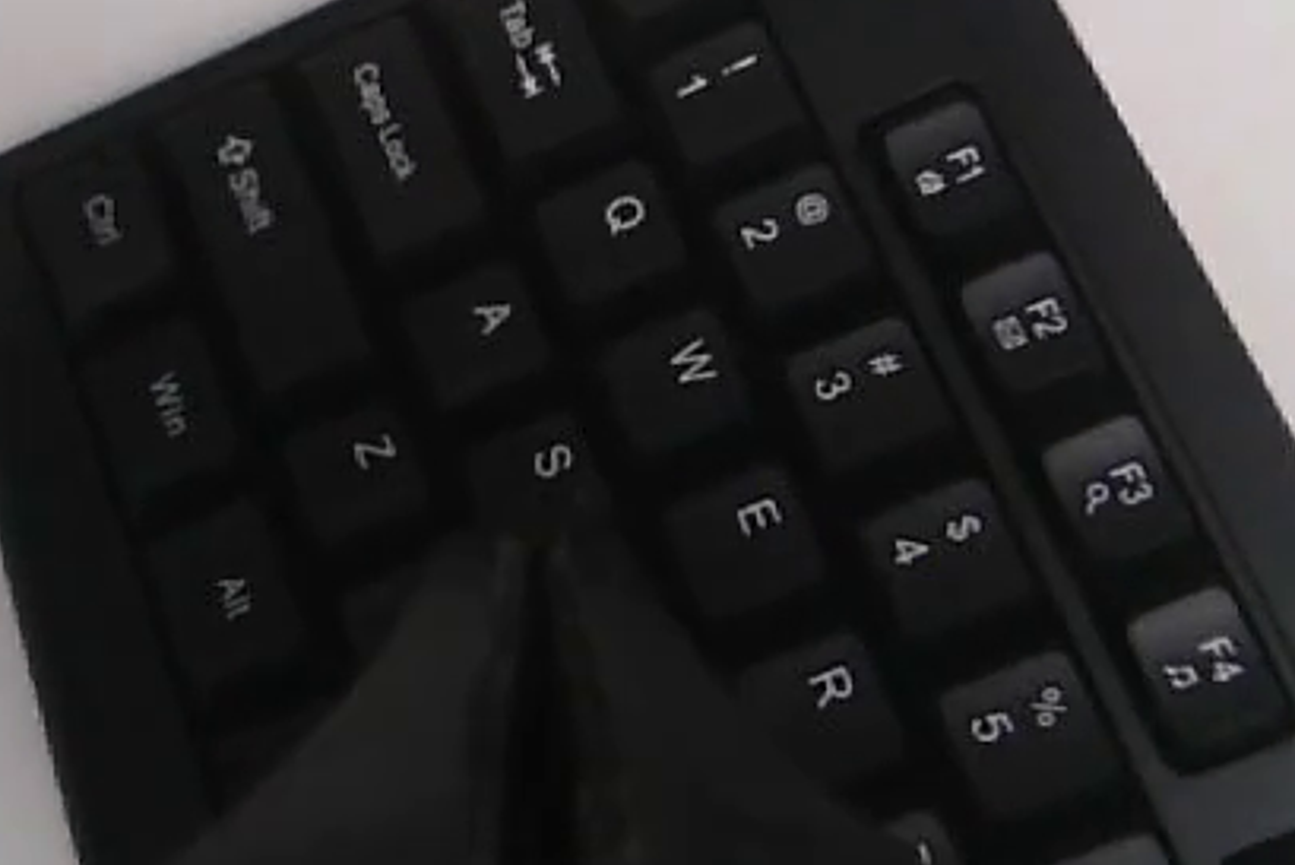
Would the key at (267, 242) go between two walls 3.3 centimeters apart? yes
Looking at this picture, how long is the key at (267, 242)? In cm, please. I'd guess 3.9 centimeters.
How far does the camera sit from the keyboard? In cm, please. The camera is 17.9 centimeters from the keyboard.
